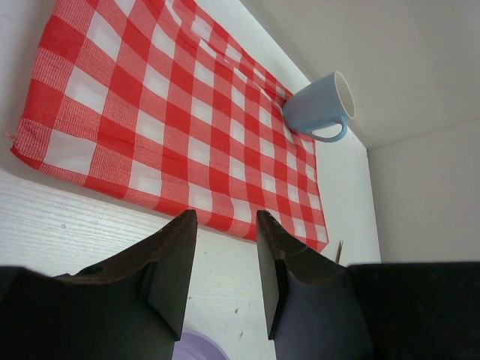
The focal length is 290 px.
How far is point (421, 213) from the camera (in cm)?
78.6
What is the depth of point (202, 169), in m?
0.320
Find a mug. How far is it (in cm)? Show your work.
Position in the image: (319, 105)
Endpoints: (289, 129), (352, 98)
Span in pixels = sqrt((352 - 289)**2 + (129 - 98)**2) = 70 px
Real span ~ 11.8 cm
Depth = focal length * real span / span in pixels = 290 * 11.8 / 70 = 48.9 cm
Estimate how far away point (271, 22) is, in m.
0.553
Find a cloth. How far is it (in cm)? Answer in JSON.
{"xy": [173, 127], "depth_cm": 30.2}
